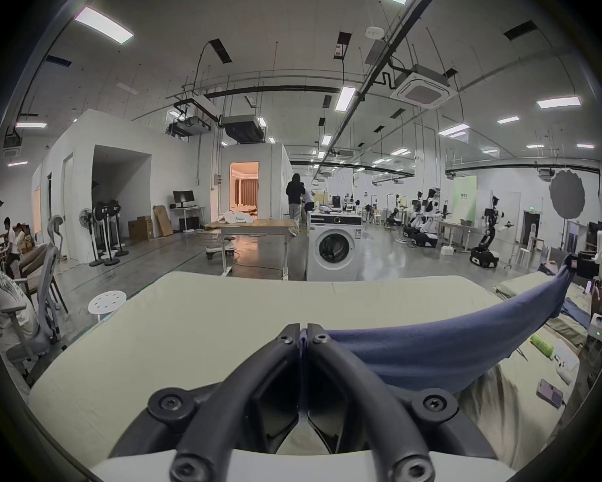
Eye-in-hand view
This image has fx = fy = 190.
Taking depth into account, the spot at pixel (221,336) and the spot at pixel (417,226) are 566 cm apart.
Taking depth into account, the spot at pixel (417,314) and the spot at pixel (419,190) are 712 cm apart.
Taking depth into account, the spot at pixel (317,217) and the spot at pixel (194,101) are 452 cm apart.
Seen from the camera, the spot at pixel (221,336) lies at a depth of 53 cm.
The depth of the spot at pixel (417,226) is 478 cm.
Relative to the camera, the spot at pixel (417,314) sits at a depth of 66 cm.
In this image, the depth of the spot at pixel (194,101) is roughly 335 cm.
